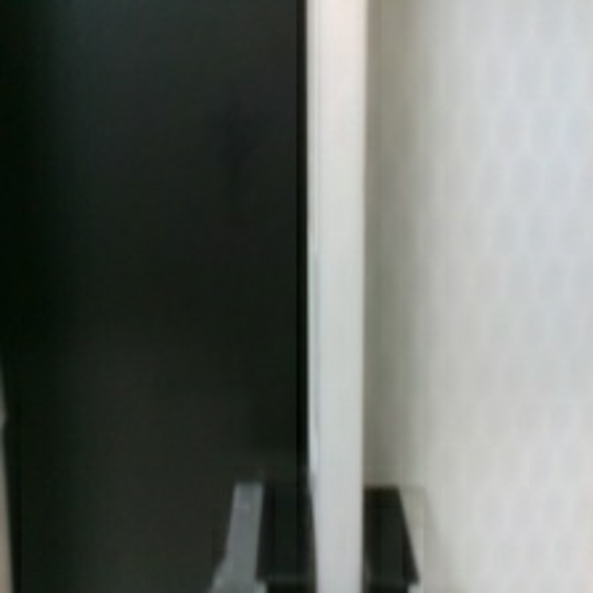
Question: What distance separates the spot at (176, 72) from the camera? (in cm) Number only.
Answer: 8.8

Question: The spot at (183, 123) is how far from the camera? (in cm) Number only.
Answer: 8.9

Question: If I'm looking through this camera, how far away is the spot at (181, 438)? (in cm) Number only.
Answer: 9.6

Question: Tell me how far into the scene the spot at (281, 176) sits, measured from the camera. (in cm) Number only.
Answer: 9.0

